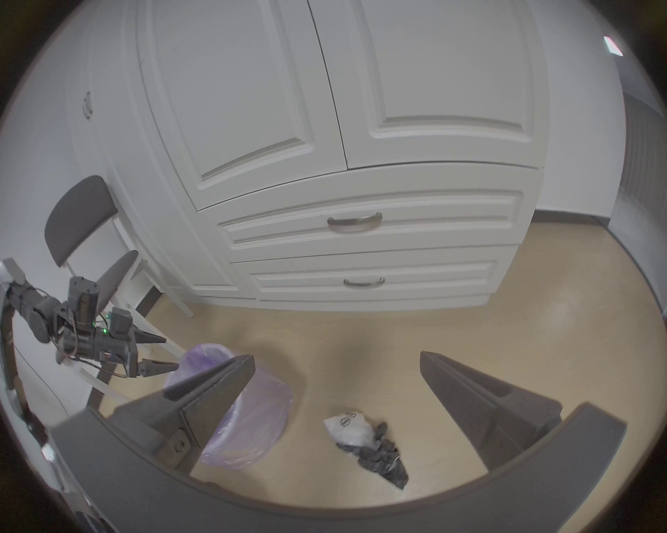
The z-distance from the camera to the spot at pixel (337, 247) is 0.410 meters.
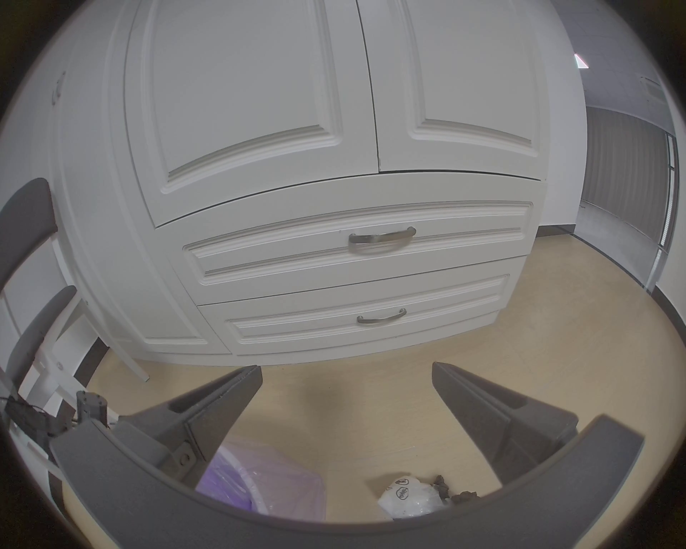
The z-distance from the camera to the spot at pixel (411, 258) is 0.321 meters.
